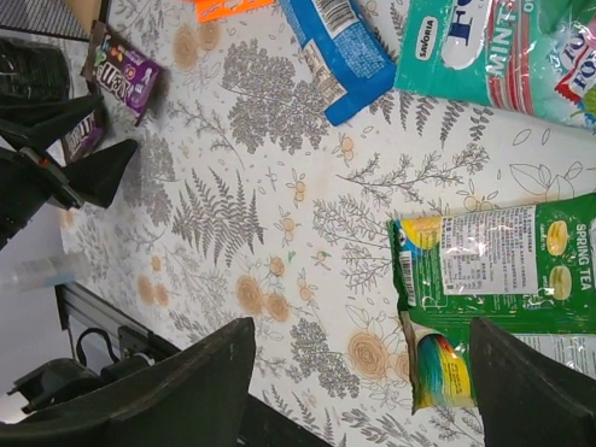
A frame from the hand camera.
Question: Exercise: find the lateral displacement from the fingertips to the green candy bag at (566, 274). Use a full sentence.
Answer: The side-to-side move that centers the gripper on the green candy bag at (566, 274) is 105 mm right.

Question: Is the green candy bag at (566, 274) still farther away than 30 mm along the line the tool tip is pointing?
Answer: Yes.

